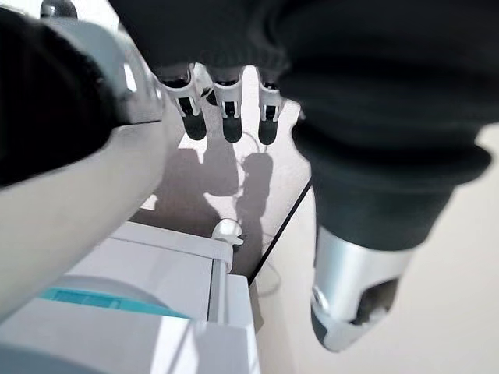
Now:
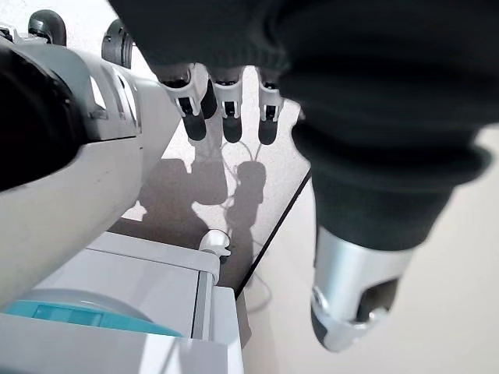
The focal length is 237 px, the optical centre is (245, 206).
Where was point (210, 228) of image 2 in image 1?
[222, 218]
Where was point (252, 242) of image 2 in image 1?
[262, 232]
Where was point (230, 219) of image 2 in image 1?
[241, 209]
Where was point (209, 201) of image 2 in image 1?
[220, 191]
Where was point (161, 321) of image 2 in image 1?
[175, 307]
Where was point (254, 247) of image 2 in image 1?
[264, 237]
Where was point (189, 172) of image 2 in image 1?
[201, 162]
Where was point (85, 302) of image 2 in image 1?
[105, 288]
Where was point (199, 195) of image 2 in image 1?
[210, 186]
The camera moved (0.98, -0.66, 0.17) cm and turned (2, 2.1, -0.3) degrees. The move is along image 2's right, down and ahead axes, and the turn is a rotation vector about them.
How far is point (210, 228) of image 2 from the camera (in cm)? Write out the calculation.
Match in image 1: (222, 218)
Lens distortion: small
Without the rotation = (222, 218) rotated by (-2, -2.1, 0.3) degrees = (213, 226)
Disparity in x = 213 - 210 = 3 px, too small to triangulate
Depth ≈ 81.9 cm
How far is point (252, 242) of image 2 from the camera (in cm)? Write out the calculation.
Match in image 1: (262, 232)
Lens distortion: small
Without the rotation = (262, 232) rotated by (-2, -2.1, 0.3) degrees = (253, 240)
Disparity in y = 240 - 242 = -2 px, too small to triangulate
Depth ≈ 84.6 cm
